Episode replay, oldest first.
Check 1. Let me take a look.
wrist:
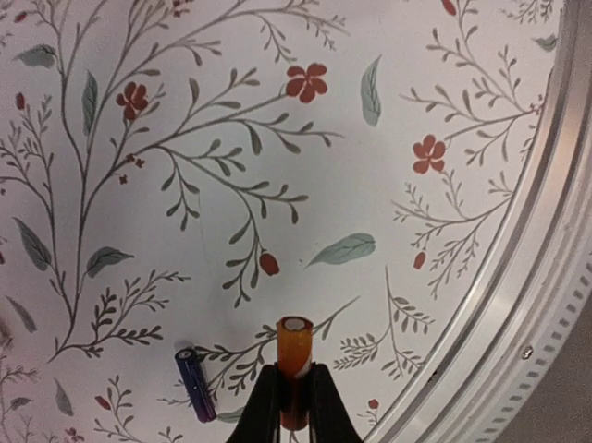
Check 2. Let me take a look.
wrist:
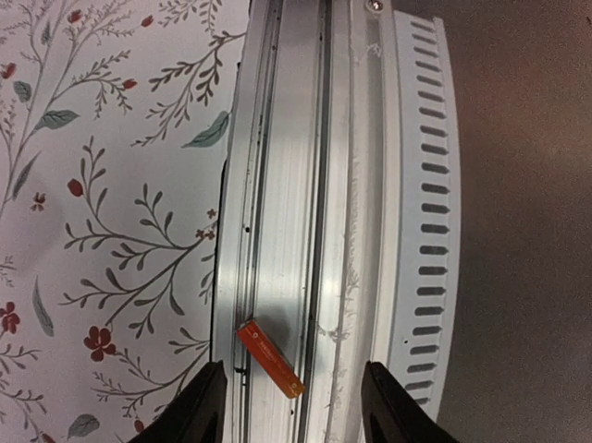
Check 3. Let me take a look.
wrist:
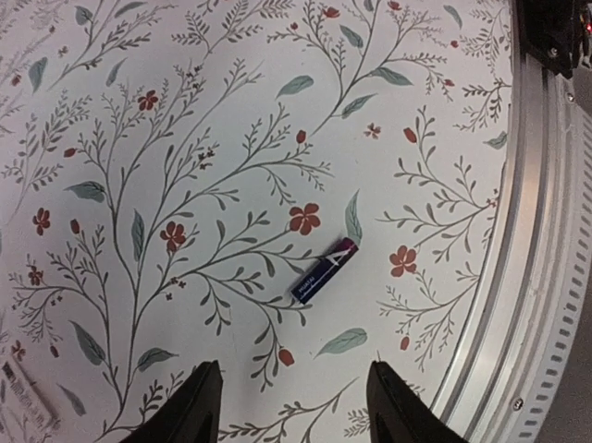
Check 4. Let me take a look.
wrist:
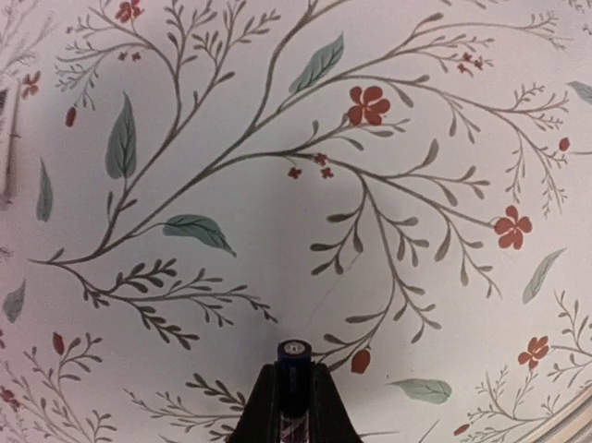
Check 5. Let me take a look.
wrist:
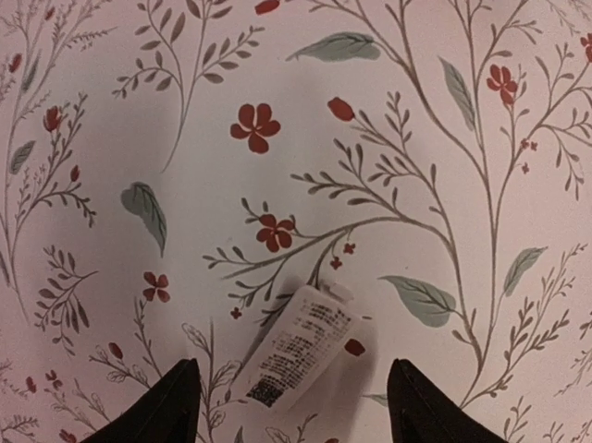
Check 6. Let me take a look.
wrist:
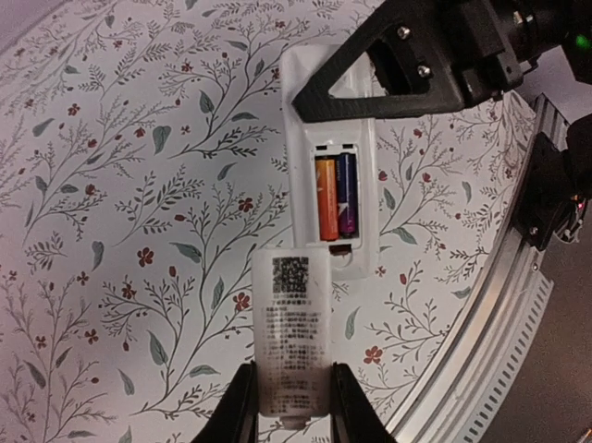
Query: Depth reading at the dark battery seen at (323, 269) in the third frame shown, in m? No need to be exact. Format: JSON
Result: {"estimate_m": 0.16}
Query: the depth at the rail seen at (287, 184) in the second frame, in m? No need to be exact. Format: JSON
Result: {"estimate_m": 0.15}
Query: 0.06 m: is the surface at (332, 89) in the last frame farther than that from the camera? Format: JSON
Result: {"estimate": true}
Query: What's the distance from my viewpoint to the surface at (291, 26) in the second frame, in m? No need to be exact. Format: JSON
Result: {"estimate_m": 0.16}
